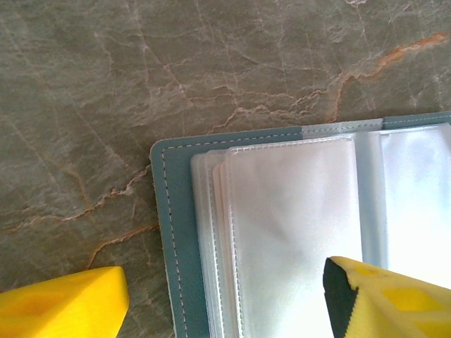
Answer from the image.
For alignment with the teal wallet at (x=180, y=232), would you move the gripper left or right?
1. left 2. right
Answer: 1
